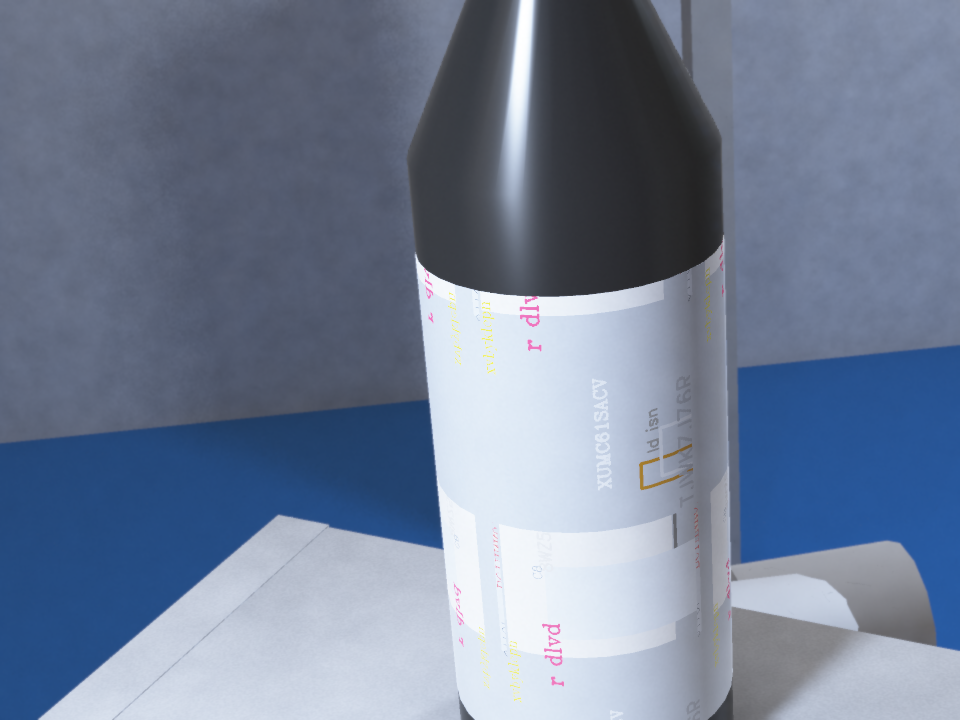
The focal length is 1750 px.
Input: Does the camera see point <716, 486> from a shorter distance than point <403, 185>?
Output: yes
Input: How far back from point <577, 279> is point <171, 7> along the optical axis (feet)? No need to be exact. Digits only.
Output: 10
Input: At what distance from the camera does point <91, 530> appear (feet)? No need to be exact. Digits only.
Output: 11
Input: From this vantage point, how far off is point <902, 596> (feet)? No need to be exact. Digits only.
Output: 3
